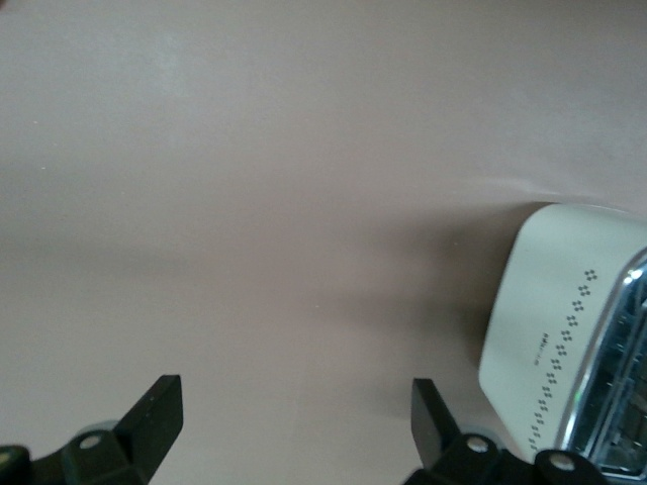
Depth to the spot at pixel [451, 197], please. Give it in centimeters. 43.1 centimeters.
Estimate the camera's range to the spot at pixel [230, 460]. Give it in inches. 20.3 inches.
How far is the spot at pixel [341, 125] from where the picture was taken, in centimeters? 41.2 centimeters.
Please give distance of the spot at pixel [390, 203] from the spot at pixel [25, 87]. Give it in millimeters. 401 millimeters.
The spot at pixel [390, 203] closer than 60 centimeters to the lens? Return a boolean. True
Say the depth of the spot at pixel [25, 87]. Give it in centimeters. 40.1 centimeters.
